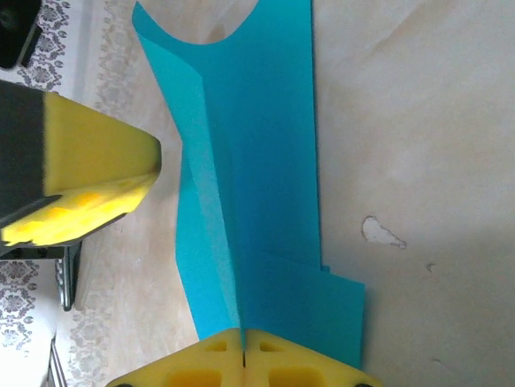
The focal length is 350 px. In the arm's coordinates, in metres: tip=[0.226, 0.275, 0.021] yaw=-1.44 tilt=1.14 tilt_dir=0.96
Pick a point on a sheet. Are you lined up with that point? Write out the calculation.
Sheet: pixel (259, 177)
Going straight down, the gripper lands at: (285, 343)
Error right in the image ≈ -0.006 m
Error up in the image ≈ 0.051 m
Image right, in the arm's axes = (cos(yaw), sin(yaw)) = (cos(-1.44), sin(-1.44)) = (0.130, -0.991)
Image up, in the arm's axes = (-sin(yaw), cos(yaw)) = (0.991, 0.130)
Move = error right * image right + error up * image up = -0.006 * (0.130, -0.991) + 0.051 * (0.991, 0.130) = (0.050, 0.013) m
Target = tip + move = (0.226, 0.275) + (0.050, 0.013) = (0.276, 0.288) m
Distance to move = sqrt(0.050^2 + 0.013^2) = 0.052 m
Lined up (within 0.02 m)? 0.052 >= 0.02, so no
